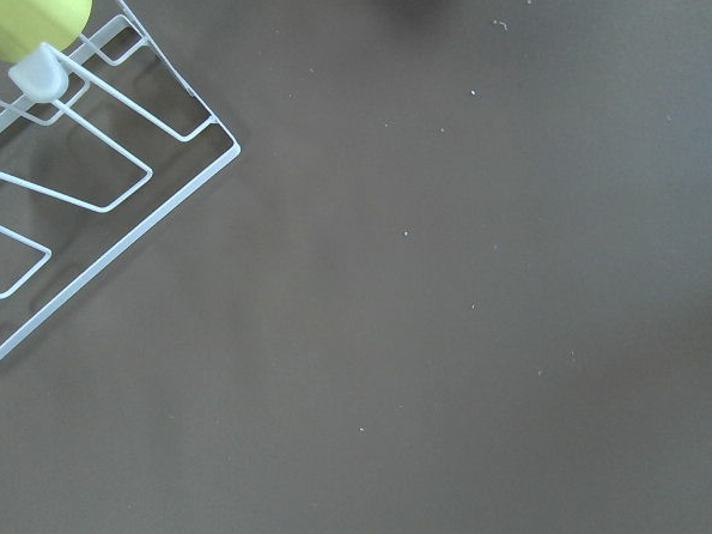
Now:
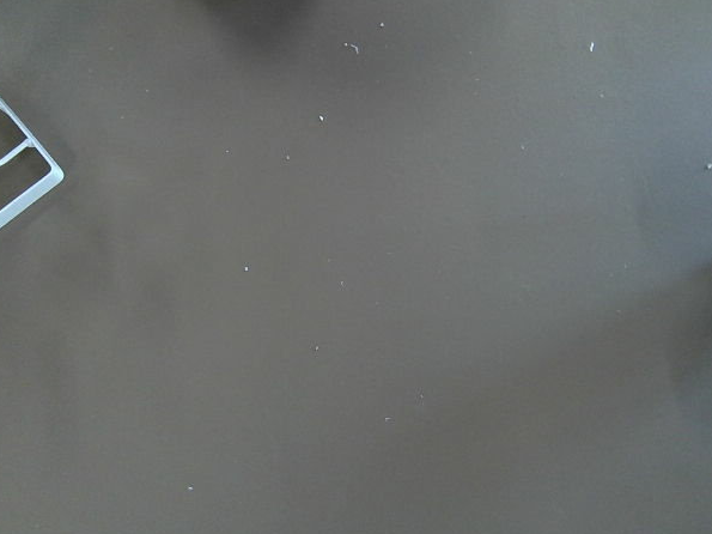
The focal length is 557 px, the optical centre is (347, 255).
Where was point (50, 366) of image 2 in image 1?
[236, 319]
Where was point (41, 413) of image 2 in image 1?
[229, 360]
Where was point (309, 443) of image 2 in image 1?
[468, 392]
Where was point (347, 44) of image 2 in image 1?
[496, 22]
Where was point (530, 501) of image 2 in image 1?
[676, 451]
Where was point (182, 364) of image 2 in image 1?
[351, 319]
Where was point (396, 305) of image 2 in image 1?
[547, 269]
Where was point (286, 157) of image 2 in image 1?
[441, 130]
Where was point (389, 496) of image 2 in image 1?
[542, 442]
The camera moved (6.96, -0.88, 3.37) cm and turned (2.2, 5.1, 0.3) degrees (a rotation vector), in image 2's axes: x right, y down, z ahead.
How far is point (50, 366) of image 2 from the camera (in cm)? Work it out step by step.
Match in image 1: (236, 319)
Lens distortion: small
With the camera's turn undone = (236, 319) rotated by (-2.2, -5.1, -0.3) degrees = (183, 343)
Disparity in x = 183 - 50 = 133 px
Pixels from centre = 183 - 347 = -164 px
Depth = (focal length × move right - pixels from centre × move ahead) / disparity = (557 × 6.96 - (-164) × 3.37) / 133 = (3876.72 - (-552.68)) / 133 = 4429.4 / 133 = 33.3 cm
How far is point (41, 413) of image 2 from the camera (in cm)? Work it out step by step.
Match in image 1: (229, 360)
Lens distortion: small
With the camera's turn undone = (229, 360) rotated by (-2.2, -5.1, -0.3) degrees = (175, 386)
Disparity in x = 175 - 41 = 134 px
Pixels from centre = 175 - 347 = -172 px
Depth = (focal length × move right - pixels from centre × move ahead) / disparity = (557 × 6.96 - (-172) × 3.37) / 134 = (3876.72 - (-579.64)) / 134 = 4456.36 / 134 = 33.3 cm
